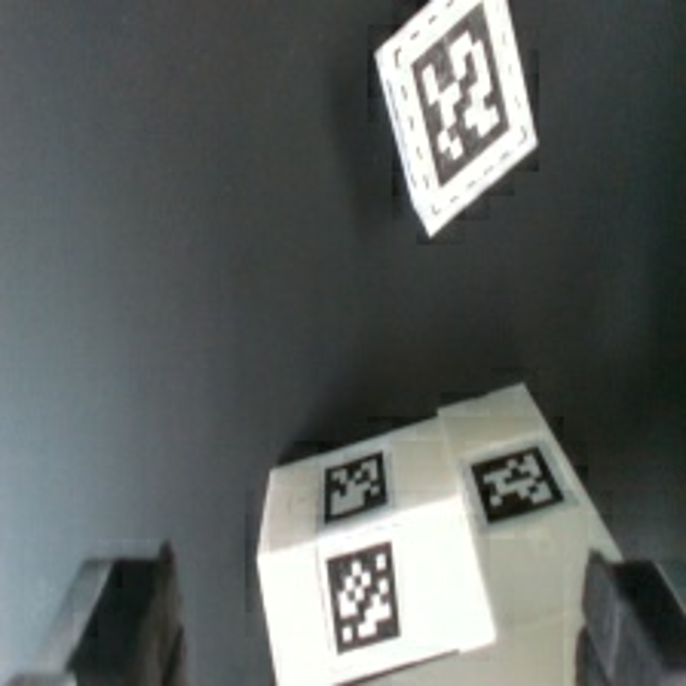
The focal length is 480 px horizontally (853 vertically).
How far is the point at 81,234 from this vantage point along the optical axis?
0.525 ft

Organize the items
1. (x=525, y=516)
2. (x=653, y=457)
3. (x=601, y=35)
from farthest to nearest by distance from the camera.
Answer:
1. (x=653, y=457)
2. (x=601, y=35)
3. (x=525, y=516)

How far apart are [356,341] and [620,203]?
90mm

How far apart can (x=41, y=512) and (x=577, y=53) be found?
204 mm

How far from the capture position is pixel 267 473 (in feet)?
0.57

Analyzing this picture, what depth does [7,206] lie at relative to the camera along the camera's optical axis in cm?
15.8

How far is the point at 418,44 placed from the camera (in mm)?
123

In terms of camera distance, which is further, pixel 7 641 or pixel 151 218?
pixel 7 641

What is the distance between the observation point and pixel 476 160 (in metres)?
0.13

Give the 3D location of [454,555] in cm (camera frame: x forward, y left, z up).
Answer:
(13.9, -3.1, -3.5)

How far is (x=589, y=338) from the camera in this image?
0.17 m

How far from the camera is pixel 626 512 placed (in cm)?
17.8

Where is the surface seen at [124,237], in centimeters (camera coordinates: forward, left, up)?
(16.0, 7.4, 1.9)

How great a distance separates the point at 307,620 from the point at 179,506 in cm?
6.1

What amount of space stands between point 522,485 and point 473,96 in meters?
0.06

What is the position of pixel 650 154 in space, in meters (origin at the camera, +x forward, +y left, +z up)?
(0.157, -0.098, 0.033)

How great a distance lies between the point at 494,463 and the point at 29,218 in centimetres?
15.5

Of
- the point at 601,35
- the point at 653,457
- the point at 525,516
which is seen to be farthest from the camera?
the point at 653,457

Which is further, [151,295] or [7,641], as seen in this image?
[7,641]

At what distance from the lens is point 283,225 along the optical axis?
0.16 m

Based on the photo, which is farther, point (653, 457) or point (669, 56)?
point (653, 457)

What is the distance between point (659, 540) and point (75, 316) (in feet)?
0.70

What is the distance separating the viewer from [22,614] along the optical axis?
183 millimetres
